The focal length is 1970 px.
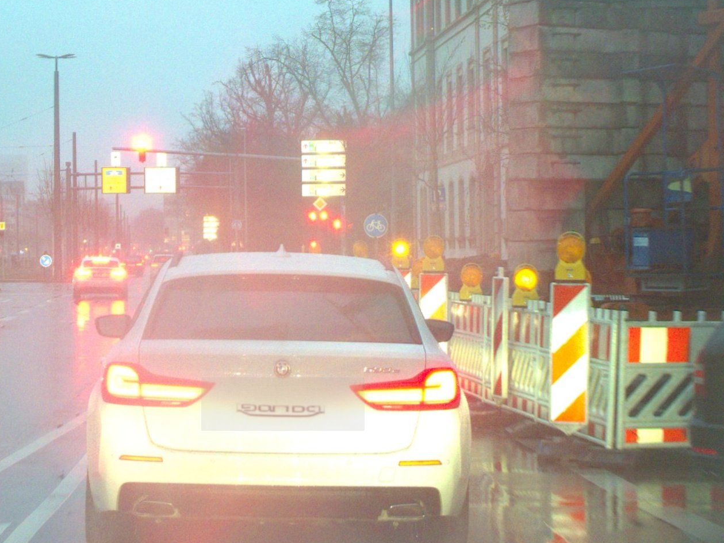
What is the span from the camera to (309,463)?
8259mm

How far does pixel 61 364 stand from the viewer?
8.19 metres

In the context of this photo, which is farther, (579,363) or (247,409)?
(579,363)

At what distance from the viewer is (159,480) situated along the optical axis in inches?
324

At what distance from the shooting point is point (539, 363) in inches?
572

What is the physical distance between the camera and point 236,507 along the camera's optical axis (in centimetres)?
818

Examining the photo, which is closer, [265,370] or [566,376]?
[265,370]

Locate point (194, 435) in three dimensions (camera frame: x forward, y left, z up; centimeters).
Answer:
(823, 70, -68)

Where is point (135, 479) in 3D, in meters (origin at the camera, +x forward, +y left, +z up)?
(8.22, 0.95, -0.86)

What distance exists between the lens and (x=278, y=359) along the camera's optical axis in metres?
8.30

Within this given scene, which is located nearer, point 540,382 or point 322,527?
point 322,527

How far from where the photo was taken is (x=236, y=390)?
8258 mm

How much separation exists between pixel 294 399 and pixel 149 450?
64cm

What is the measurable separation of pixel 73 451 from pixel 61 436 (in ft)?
0.28

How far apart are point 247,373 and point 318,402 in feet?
1.07

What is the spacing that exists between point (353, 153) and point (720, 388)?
2576 inches

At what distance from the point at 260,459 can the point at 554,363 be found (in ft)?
21.4

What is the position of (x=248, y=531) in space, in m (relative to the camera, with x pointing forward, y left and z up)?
(8.23, 0.48, -1.08)

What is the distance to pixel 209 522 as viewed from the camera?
8.16 m

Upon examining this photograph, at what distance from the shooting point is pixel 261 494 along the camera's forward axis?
8.21m

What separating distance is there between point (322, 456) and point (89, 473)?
0.98 metres
